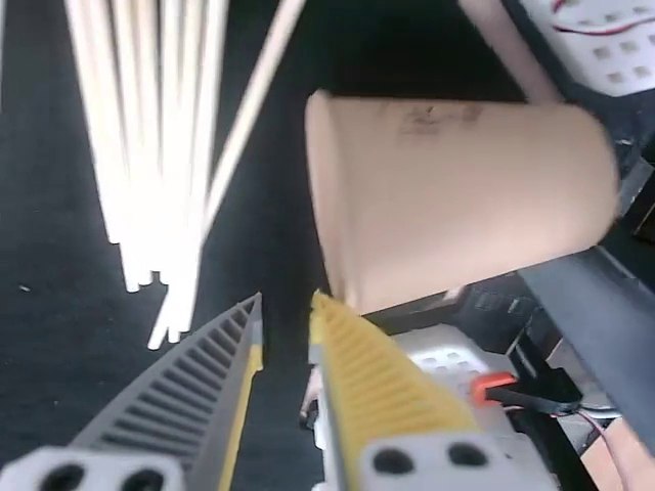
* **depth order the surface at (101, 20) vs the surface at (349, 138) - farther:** The surface at (101, 20).
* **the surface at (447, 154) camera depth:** 0.139 m.
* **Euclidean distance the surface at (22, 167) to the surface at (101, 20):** 0.068 m.
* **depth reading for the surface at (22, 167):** 0.184 m.
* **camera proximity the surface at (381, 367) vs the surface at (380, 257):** The surface at (381, 367).
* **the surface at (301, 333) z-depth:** 0.230 m.
